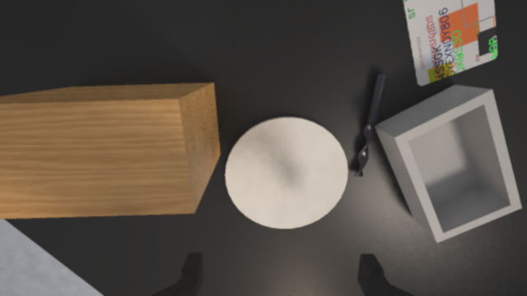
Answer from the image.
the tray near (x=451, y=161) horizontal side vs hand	right
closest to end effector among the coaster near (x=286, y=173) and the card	coaster
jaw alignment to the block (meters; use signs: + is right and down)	[-0.078, -0.084]
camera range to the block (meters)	0.107
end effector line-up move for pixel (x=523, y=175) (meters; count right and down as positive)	[0.199, -0.038]
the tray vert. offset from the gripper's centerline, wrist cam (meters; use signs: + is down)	-0.051
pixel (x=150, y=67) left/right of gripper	left
